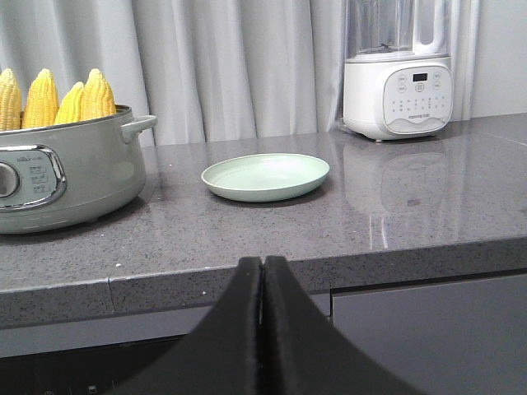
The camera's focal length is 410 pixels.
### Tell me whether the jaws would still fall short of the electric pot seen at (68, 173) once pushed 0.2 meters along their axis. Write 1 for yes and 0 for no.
1

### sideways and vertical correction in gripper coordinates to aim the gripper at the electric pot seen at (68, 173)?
The gripper should go 0.231 meters to the left and 0.092 meters down.

